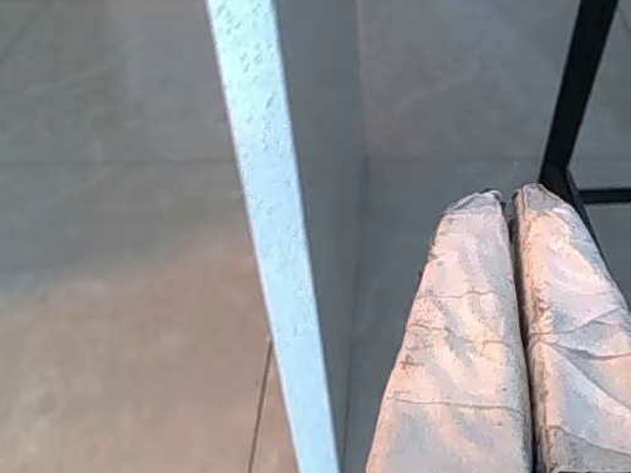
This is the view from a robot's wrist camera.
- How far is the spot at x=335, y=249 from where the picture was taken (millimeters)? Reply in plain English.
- The image puts the spot at x=335, y=249 at a depth of 825 mm.
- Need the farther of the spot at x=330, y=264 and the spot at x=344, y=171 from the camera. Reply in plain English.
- Measured from the camera, the farther of the spot at x=330, y=264 and the spot at x=344, y=171 is the spot at x=344, y=171.
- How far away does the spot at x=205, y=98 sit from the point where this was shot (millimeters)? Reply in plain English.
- The spot at x=205, y=98 is at a depth of 1481 mm.
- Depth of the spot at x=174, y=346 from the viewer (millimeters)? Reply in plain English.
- The distance between the lens and the spot at x=174, y=346 is 1033 mm.
